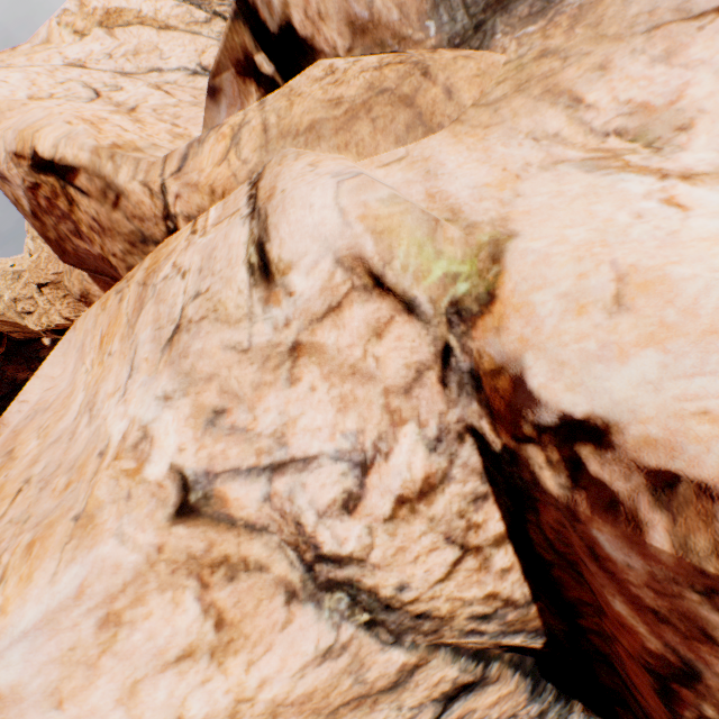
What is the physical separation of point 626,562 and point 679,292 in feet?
8.84

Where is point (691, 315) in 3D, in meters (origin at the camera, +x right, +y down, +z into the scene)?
(3.02, -0.40, 3.27)

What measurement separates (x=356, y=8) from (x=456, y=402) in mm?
8413

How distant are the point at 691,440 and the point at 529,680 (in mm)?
7439

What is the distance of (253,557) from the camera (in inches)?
205

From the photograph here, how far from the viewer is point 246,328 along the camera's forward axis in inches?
207

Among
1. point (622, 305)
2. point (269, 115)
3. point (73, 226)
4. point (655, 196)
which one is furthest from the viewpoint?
point (73, 226)

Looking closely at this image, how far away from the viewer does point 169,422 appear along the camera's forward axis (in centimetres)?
531

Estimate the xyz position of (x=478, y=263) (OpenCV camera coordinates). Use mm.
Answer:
(1603, -1299, 4863)

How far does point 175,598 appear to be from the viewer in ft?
16.0

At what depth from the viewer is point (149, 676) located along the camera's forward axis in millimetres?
4734

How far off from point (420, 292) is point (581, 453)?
2.68 metres

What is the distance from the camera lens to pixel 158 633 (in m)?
4.79

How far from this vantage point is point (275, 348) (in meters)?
5.19

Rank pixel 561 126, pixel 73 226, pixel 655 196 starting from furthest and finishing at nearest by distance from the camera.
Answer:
pixel 73 226, pixel 561 126, pixel 655 196

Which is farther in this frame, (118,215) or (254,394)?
(118,215)

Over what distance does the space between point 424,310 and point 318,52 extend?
6947 millimetres

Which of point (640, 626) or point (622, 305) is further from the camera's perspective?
point (640, 626)

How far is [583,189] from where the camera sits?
15.4ft

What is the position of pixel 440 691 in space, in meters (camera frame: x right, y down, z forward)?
(1.50, 6.13, 6.64)

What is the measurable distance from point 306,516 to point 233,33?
1027cm

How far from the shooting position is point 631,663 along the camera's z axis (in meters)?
4.67
